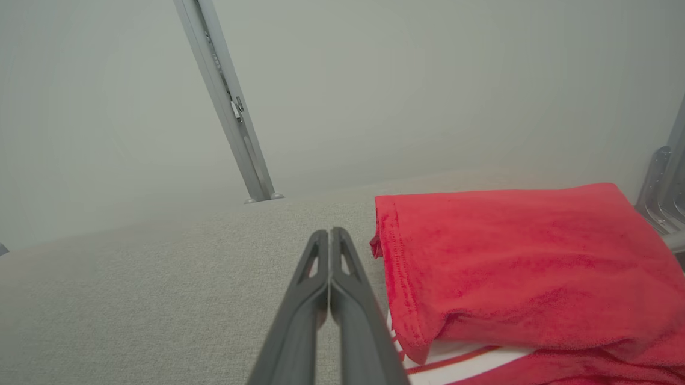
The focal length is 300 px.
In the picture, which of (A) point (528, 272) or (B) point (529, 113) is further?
(B) point (529, 113)

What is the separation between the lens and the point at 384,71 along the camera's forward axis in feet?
2.206

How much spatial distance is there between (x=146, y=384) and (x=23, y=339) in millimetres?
208

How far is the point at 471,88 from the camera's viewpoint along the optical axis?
0.680 meters

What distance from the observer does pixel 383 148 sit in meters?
0.754

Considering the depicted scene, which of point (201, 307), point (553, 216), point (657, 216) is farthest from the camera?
point (657, 216)

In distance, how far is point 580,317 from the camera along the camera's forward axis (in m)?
0.182

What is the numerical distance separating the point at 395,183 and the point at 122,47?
68.0cm

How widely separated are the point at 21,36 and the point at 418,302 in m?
1.011

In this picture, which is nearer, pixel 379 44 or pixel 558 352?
pixel 558 352

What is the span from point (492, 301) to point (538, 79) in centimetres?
65.3

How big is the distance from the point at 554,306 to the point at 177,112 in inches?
31.59

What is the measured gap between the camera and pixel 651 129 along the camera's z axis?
2.271 ft

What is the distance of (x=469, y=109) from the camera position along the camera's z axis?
0.700m

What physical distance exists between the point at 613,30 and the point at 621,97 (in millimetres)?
146

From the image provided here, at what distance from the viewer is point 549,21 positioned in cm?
60.9

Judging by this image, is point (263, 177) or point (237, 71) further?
point (263, 177)

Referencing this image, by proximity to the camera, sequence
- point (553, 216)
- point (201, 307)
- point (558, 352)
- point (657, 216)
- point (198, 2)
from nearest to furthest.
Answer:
1. point (558, 352)
2. point (553, 216)
3. point (201, 307)
4. point (198, 2)
5. point (657, 216)

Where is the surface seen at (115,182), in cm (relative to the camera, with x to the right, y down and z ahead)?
(-65.1, -3.0, 81.0)

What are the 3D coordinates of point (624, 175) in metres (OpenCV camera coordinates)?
(0.693, -0.042, 0.750)

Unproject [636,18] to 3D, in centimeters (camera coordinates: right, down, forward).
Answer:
(56.8, -33.6, 59.1)

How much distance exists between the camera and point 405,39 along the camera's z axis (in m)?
0.641

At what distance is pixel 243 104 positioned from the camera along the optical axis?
28.29 inches
